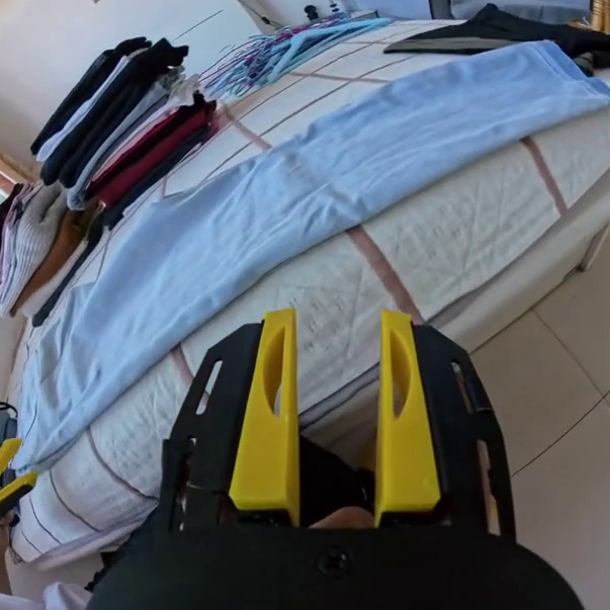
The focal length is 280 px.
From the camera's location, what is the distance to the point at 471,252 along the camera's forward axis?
223 mm

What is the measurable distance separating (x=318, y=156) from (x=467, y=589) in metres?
0.326

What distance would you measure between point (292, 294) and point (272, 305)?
19 millimetres

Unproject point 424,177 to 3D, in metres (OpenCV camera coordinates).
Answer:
(0.094, -0.108, 0.212)

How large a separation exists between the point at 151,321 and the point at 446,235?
0.993ft

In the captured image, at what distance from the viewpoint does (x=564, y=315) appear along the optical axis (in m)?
0.606

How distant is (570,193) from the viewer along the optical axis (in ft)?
0.661

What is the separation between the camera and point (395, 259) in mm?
229

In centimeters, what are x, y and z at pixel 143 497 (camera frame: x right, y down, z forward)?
(-22.5, 23.9, 28.7)

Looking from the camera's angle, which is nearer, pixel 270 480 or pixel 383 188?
pixel 270 480

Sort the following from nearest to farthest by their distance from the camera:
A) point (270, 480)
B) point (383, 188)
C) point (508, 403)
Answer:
point (270, 480), point (383, 188), point (508, 403)

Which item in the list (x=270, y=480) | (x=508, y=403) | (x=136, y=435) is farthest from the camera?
(x=508, y=403)

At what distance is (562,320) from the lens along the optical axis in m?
0.603

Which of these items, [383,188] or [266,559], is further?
[383,188]

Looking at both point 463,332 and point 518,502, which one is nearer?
point 463,332

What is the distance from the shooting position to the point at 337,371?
0.256m

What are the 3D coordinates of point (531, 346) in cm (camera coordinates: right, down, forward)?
(62.6, 9.4, 62.0)

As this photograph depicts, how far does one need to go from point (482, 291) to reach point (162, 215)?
369mm

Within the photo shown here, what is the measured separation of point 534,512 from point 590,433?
25.4cm

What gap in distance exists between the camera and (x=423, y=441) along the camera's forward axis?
0.207ft

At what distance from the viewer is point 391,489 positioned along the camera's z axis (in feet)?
0.178

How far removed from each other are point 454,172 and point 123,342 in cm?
38.6

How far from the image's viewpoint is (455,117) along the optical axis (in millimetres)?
226
